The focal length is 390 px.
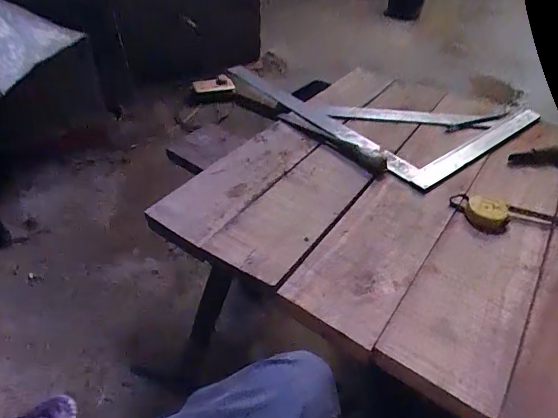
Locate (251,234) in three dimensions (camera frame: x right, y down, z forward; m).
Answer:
(-0.042, 0.038, 0.587)

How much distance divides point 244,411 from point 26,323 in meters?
0.98

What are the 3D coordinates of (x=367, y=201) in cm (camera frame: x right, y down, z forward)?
(14.2, -1.1, 62.7)

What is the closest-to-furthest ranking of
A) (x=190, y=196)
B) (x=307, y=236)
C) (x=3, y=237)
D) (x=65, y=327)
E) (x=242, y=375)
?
(x=242, y=375), (x=307, y=236), (x=190, y=196), (x=65, y=327), (x=3, y=237)

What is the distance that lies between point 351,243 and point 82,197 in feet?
3.53

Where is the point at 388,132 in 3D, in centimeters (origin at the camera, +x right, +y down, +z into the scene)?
(22.2, -15.6, 79.1)

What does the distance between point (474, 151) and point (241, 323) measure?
2.235 feet

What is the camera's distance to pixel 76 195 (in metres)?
1.31

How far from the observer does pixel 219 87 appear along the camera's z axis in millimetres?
1762

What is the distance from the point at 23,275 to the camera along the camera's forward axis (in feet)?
3.77

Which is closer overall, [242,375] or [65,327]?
[242,375]

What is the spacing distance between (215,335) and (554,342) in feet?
2.57

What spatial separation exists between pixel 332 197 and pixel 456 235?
193 mm

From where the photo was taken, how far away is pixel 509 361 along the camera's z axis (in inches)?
17.26

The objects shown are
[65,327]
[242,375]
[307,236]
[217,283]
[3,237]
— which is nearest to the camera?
[242,375]

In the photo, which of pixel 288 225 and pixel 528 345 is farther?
pixel 288 225

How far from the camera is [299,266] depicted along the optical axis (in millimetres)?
530

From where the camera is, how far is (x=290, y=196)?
2.116 feet

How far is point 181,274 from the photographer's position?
1.16 metres

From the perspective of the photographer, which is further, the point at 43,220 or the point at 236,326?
the point at 43,220

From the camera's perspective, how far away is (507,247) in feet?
1.84

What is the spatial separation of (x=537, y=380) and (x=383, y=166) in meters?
0.38

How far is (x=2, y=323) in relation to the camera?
1088mm
